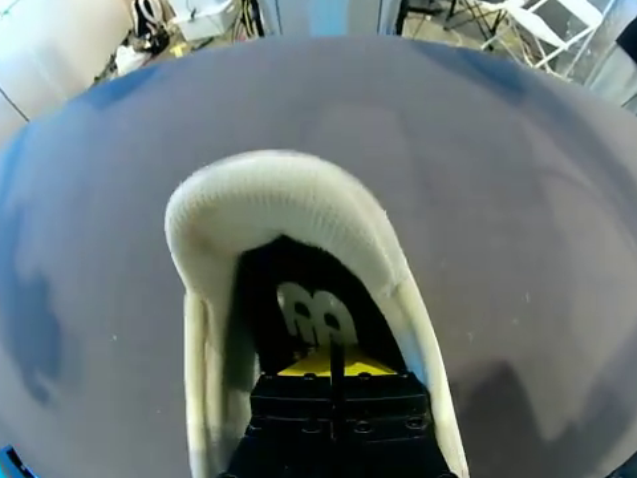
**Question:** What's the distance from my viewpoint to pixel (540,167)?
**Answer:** 17.7 cm

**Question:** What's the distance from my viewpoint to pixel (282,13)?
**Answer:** 48.2 cm

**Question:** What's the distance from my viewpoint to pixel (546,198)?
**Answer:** 16.7 cm

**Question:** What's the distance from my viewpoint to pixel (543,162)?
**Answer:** 17.9 cm

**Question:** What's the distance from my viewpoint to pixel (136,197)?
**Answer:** 19.0 cm

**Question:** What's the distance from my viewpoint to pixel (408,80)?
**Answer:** 21.3 cm

